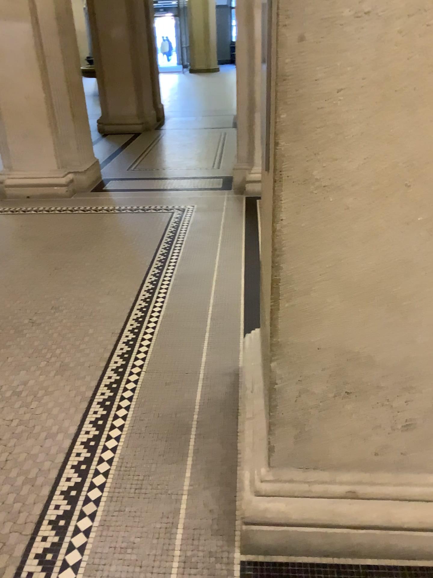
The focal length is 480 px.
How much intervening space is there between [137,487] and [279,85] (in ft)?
4.91

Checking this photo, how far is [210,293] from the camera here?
320 centimetres

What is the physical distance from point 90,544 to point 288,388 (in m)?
0.89

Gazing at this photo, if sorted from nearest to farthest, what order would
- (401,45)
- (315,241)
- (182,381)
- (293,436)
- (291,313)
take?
1. (401,45)
2. (315,241)
3. (291,313)
4. (293,436)
5. (182,381)

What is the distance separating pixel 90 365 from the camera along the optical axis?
8.24ft

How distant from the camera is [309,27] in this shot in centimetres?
97

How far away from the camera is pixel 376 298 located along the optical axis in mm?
1229

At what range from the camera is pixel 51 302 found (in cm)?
315

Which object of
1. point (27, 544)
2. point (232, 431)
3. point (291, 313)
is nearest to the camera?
point (291, 313)

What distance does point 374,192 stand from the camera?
1.11m

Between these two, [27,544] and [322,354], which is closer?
[322,354]

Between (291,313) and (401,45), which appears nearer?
(401,45)

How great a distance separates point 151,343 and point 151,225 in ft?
6.24

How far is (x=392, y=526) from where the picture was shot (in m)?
1.48

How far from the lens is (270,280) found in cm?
123

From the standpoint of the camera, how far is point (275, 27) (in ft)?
3.33

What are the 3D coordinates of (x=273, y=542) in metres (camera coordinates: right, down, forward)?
(0.19, 0.84, 1.55)

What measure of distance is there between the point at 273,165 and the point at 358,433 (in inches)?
33.6

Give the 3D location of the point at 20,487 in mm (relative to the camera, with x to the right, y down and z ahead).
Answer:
(-745, 781, 1822)

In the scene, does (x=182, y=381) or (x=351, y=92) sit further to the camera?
(x=182, y=381)

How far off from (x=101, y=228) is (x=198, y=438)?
2811mm

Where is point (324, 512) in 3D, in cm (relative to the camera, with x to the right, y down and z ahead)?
(34, 72, 149)

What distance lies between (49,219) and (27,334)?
2.17m
